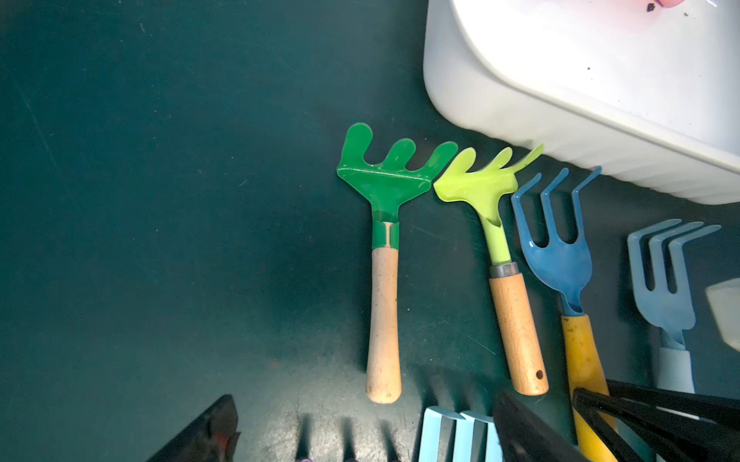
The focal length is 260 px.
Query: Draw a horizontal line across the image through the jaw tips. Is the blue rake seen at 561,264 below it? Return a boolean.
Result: false
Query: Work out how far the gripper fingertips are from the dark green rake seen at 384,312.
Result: ~2.6 inches
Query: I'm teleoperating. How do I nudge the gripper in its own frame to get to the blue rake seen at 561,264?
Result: right 6.2 inches, then down 0.9 inches, then forward 4.5 inches
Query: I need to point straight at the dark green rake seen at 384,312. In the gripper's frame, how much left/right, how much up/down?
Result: right 0.4 inches, then down 0.9 inches
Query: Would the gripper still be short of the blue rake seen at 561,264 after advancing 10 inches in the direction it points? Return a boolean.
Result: false
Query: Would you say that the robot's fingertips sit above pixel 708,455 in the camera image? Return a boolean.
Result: true
